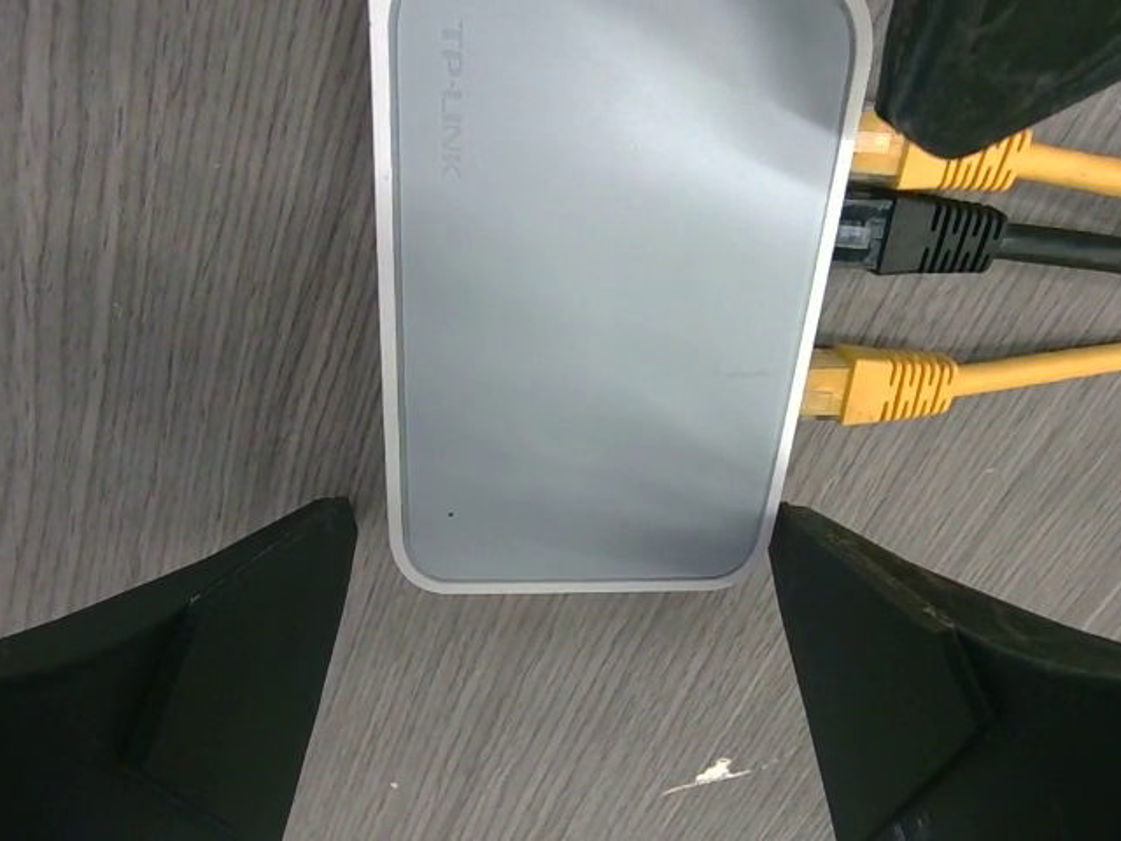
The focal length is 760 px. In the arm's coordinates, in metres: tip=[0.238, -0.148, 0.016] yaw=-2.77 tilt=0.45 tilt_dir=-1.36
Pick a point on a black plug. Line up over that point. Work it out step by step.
Black plug: pixel (925, 232)
Going straight down, the gripper lands at: (556, 514)
Offset right in the picture ≈ 0.061 m
Offset up in the picture ≈ 0.057 m
Picture right, in the arm's axes = (cos(yaw), sin(yaw)) = (cos(-2.77), sin(-2.77)) = (-0.932, -0.363)
Picture up, in the arm's axes = (-sin(yaw), cos(yaw)) = (0.363, -0.932)
Move = offset right · picture right + offset up · picture up = 0.061 · (-0.932, -0.363) + 0.057 · (0.363, -0.932) = (-0.036, -0.075) m
Goal = tip + move = (0.238, -0.148) + (-0.036, -0.075) = (0.202, -0.223) m
Length of the move = √((-0.036)² + (-0.075)²) = 0.083 m
Lined up already (within 0.02 m)? 0.083 ≥ 0.02, so no
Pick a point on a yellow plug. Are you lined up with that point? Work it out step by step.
Yellow plug: pixel (881, 382)
Going straight down, the gripper lands at: (556, 514)
Offset right in the picture ≈ 0.059 m
Offset up in the picture ≈ 0.030 m
Picture right, in the arm's axes = (cos(yaw), sin(yaw)) = (cos(-2.77), sin(-2.77)) = (-0.932, -0.363)
Picture up, in the arm's axes = (-sin(yaw), cos(yaw)) = (0.363, -0.932)
Move = offset right · picture right + offset up · picture up = 0.059 · (-0.932, -0.363) + 0.030 · (0.363, -0.932) = (-0.044, -0.049) m
Goal = tip + move = (0.238, -0.148) + (-0.044, -0.049) = (0.194, -0.197) m
Length of the move = √((-0.044)² + (-0.049)²) = 0.066 m
Lined up (within 0.02 m)? 0.066 ≥ 0.02, so no
